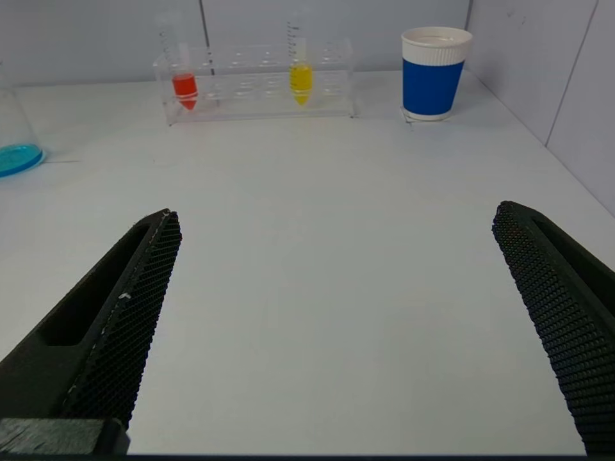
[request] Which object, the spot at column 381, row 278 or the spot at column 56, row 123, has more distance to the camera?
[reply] That's the spot at column 56, row 123.
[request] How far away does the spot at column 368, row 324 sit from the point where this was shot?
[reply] Around 0.267 m.
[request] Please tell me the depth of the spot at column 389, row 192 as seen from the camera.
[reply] It's about 0.387 m away.
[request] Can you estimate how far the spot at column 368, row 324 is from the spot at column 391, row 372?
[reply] That's roughly 0.036 m.
